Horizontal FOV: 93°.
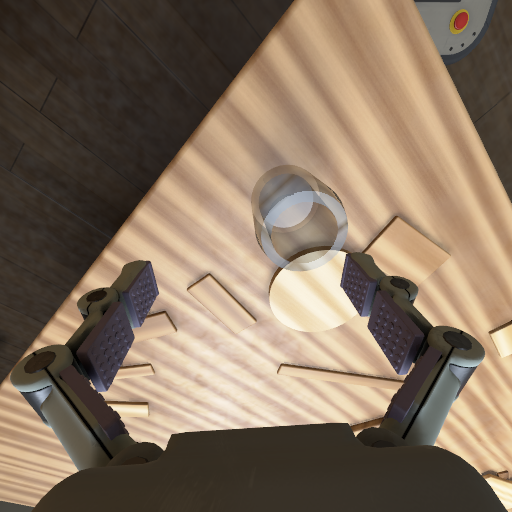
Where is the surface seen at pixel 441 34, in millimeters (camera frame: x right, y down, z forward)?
(482, -575, 634)

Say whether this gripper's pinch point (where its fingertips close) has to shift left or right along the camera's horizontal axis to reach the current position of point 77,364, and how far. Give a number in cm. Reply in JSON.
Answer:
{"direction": "left", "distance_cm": 5.8}

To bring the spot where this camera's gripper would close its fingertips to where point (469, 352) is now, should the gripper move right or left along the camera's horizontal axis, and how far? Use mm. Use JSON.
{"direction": "right", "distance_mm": 70}

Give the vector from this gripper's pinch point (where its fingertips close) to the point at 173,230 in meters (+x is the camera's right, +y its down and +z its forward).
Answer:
(-0.116, -0.046, 0.212)

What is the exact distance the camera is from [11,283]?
1.199 metres

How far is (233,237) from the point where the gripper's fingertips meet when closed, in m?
0.228

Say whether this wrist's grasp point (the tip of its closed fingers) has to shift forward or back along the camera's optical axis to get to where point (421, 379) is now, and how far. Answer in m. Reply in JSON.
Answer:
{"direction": "back", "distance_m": 0.070}

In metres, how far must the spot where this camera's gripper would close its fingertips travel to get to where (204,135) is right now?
0.227

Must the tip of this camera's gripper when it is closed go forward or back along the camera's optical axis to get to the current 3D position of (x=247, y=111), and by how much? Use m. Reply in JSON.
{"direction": "forward", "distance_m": 0.146}

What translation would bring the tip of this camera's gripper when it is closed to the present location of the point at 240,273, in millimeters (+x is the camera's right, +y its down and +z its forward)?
(-22, 19, 254)

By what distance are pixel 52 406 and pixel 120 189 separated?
3.663 feet

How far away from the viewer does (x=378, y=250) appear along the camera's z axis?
37.9cm

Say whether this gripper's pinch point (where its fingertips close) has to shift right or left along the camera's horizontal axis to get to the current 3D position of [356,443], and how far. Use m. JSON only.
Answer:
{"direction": "right", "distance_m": 0.023}

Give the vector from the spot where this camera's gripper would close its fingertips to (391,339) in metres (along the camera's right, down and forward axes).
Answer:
(0.057, 0.024, -0.042)

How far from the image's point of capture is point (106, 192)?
101.6 cm

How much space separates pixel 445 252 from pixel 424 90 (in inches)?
9.38

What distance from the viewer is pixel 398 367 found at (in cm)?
9.4

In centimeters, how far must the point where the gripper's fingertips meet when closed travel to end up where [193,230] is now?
23.6

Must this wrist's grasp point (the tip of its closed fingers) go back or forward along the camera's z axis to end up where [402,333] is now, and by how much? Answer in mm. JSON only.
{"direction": "back", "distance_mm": 49}

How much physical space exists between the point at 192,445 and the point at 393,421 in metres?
0.053
